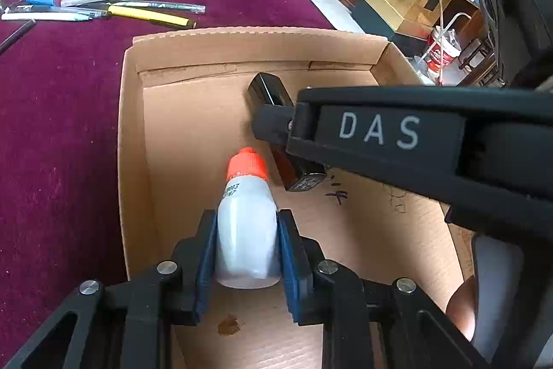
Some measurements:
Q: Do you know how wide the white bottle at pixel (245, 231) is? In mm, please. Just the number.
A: 25
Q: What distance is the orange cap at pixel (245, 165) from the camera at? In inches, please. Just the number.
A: 5.0
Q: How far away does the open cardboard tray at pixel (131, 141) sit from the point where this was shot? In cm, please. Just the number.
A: 12.5
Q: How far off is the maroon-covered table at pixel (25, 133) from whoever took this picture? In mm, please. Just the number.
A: 135
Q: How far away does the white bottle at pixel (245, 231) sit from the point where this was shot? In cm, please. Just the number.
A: 10.1
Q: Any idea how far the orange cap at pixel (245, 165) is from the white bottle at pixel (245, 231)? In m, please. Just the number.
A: 0.036
